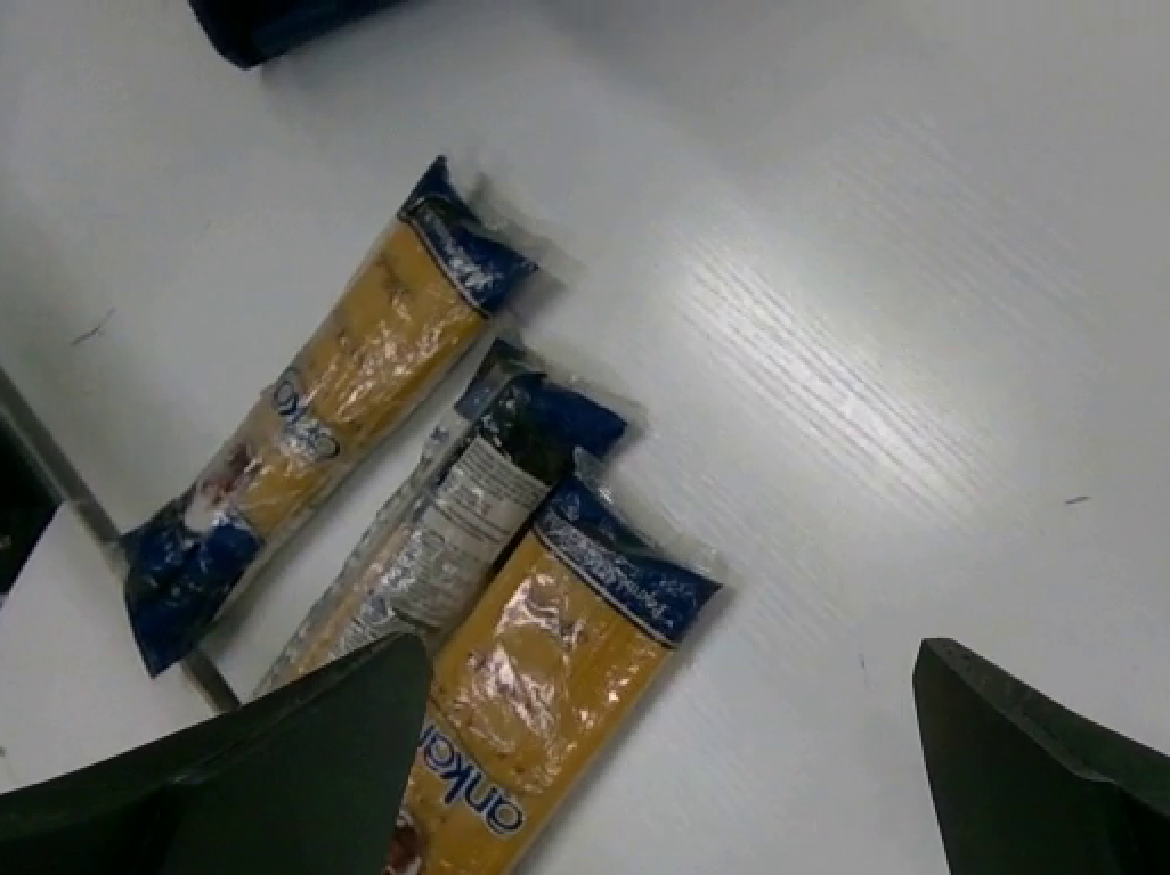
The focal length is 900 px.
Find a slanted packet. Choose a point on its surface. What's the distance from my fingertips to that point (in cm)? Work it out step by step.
Where the fingertips would meet: at (667, 655), depth ≈ 14.9 cm
Slanted packet: at (507, 443), depth ≈ 37.0 cm
Forward = object depth - fingertip depth = 37.0 - 14.9 = 22.1 cm
Right of the fingertips ≈ -7.5 cm
Down from the fingertips ≈ -5.9 cm
Distance = √(forward² + right² + down²) = √(22.1² + (-7.5)² + (-5.9)²) = 24.1 cm
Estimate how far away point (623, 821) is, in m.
0.379
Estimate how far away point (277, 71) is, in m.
0.480
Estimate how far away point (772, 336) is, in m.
0.363
